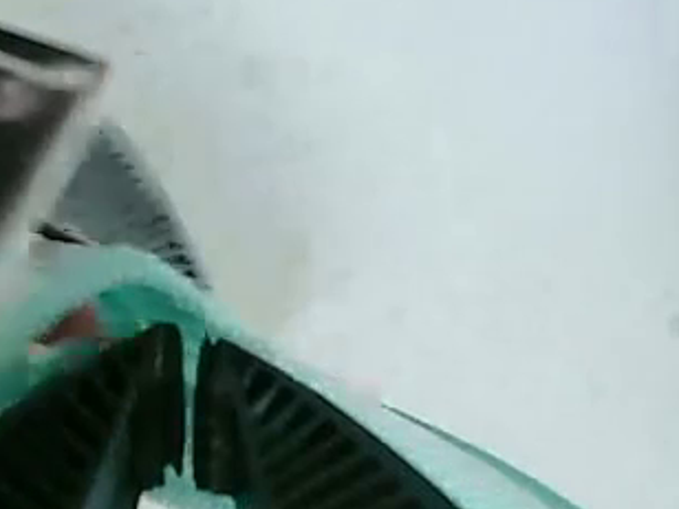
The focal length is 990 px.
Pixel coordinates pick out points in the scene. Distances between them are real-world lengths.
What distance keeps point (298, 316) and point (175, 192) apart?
0.210ft

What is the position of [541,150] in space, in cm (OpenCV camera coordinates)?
(8.5, -4.4, 43.2)

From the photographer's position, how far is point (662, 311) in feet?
1.48

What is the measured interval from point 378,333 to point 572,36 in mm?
170

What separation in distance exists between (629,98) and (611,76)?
0.042 feet

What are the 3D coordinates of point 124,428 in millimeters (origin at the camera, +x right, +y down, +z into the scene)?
(-25, 21, 117)

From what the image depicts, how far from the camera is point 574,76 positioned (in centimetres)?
44.7

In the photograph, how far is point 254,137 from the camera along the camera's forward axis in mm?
366

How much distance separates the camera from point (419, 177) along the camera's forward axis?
400 millimetres

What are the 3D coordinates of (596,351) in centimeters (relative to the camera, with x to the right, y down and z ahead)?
(10.5, 4.0, 43.0)

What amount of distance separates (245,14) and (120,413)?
11.01 inches

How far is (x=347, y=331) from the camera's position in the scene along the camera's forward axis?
14.69 inches

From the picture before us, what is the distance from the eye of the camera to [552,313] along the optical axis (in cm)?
42.2

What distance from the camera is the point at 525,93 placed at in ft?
1.42

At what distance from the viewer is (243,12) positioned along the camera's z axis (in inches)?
14.64

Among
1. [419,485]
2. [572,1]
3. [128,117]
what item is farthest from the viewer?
[572,1]

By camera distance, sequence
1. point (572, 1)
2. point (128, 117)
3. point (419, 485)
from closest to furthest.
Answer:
point (419, 485)
point (128, 117)
point (572, 1)

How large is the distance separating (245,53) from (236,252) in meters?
0.08

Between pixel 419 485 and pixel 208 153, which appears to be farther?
pixel 208 153

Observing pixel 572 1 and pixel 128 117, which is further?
pixel 572 1

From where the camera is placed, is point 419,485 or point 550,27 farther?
point 550,27

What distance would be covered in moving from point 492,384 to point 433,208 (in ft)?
0.24

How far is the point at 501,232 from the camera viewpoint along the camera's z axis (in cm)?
41.6
